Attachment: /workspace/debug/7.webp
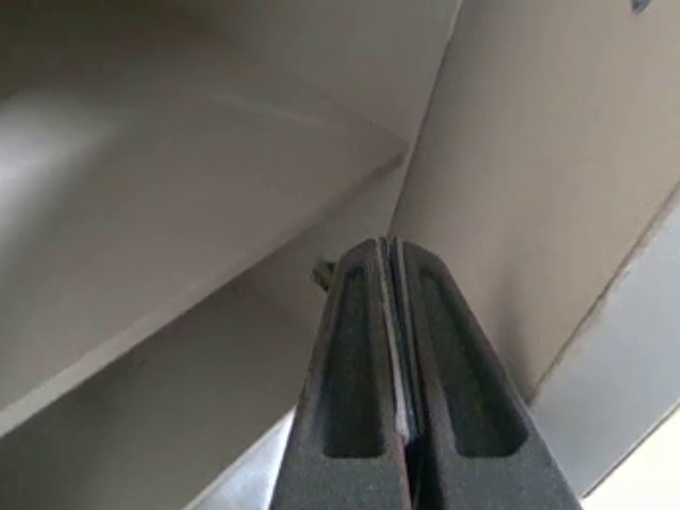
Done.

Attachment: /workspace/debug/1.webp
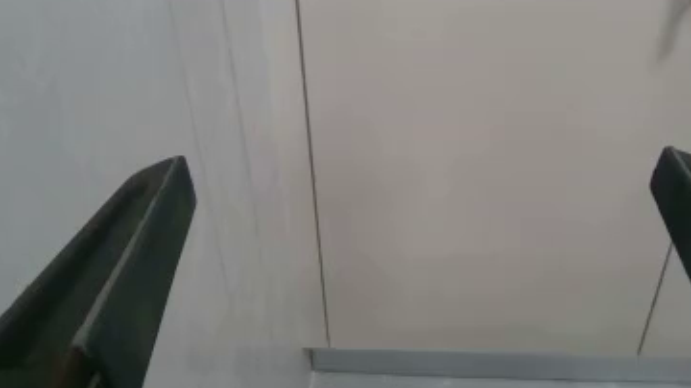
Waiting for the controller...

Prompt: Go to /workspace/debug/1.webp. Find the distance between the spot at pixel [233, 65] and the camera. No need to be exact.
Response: Along the camera's viewing axis, the spot at pixel [233, 65] is 19 inches out.

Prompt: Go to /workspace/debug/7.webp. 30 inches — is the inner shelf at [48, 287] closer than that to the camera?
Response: yes

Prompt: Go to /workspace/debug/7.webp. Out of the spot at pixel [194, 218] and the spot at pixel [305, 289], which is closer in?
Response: For the spot at pixel [194, 218] versus the spot at pixel [305, 289], closer to the camera is the spot at pixel [194, 218].

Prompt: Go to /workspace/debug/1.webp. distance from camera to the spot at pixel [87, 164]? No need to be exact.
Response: The spot at pixel [87, 164] has a depth from the camera of 11 inches.

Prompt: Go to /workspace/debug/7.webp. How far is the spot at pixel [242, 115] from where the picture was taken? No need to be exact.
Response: The range from the camera to the spot at pixel [242, 115] is 19 inches.

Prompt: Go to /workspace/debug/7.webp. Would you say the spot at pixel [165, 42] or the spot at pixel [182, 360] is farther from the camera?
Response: Given the spot at pixel [165, 42] and the spot at pixel [182, 360], the farther one from the lens is the spot at pixel [182, 360].

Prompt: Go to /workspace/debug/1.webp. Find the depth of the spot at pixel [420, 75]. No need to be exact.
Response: The distance between the lens and the spot at pixel [420, 75] is 23 inches.

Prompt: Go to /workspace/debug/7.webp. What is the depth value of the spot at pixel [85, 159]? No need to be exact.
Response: The spot at pixel [85, 159] lies at roughly 17 inches from the camera.

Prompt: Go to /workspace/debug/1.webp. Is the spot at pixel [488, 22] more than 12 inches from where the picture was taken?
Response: yes

